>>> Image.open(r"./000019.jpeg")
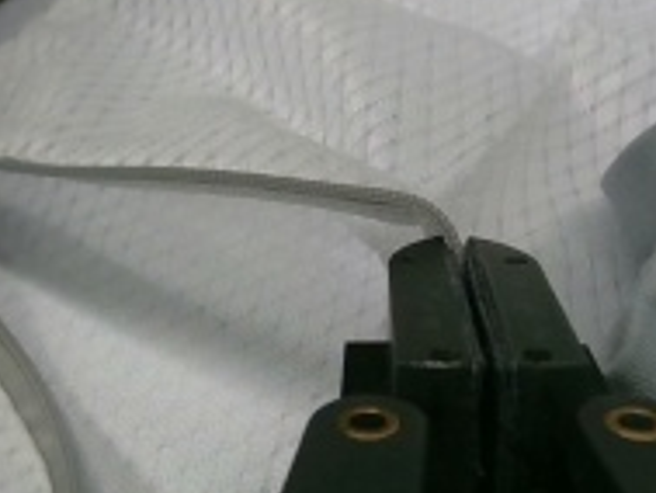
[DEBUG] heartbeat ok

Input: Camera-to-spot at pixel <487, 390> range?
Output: 8.2 centimeters.
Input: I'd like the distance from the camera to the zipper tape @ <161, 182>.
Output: About 17.5 centimeters.
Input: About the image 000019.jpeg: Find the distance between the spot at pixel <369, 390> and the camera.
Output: I'd say 8.6 centimeters.
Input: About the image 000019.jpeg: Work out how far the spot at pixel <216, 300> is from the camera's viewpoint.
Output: Depth: 15.7 centimeters.
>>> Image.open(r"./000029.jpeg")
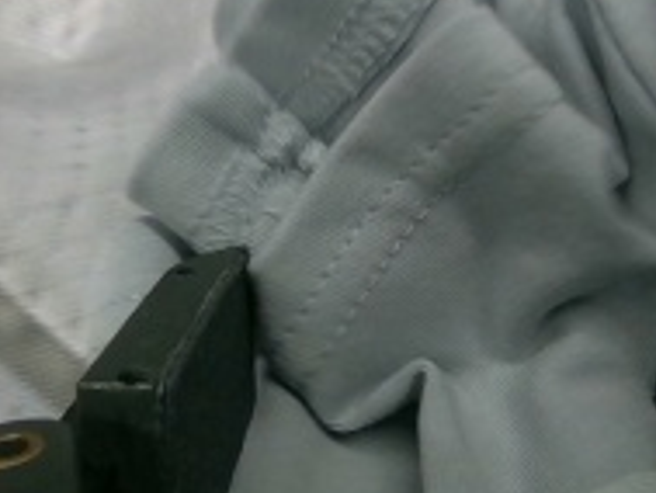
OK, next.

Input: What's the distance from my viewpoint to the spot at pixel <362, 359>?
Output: It's roughly 9.4 centimeters from the lens.
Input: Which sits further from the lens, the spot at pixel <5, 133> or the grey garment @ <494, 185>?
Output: The spot at pixel <5, 133>.
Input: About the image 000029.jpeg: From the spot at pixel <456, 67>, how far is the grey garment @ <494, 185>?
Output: 1.5 centimeters or so.
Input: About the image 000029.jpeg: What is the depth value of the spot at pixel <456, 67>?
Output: The depth is 8.5 centimeters.
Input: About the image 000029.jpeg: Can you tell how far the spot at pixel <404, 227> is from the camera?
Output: 9.0 centimeters.
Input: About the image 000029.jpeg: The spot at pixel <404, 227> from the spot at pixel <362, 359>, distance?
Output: roughly 1.7 centimeters
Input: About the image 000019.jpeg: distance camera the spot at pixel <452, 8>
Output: 20.2 centimeters or so.
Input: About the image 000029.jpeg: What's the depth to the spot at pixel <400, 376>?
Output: Depth: 9.4 centimeters.
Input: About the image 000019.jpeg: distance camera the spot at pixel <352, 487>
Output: Looks like 6.2 centimeters.
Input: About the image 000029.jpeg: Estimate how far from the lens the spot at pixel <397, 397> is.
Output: Approximately 9.4 centimeters.
